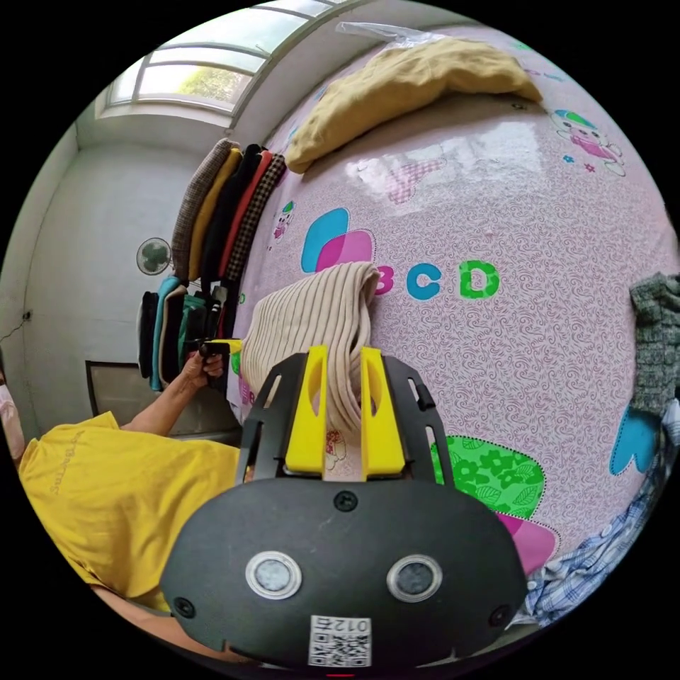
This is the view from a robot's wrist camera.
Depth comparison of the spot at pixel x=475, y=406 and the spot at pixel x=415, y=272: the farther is the spot at pixel x=415, y=272.
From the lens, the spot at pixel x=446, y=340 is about 0.214m away.
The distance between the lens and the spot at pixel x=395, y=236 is 0.271m.
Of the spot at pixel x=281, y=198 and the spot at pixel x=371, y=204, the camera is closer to the spot at pixel x=371, y=204.
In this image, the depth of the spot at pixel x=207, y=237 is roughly 0.698m.
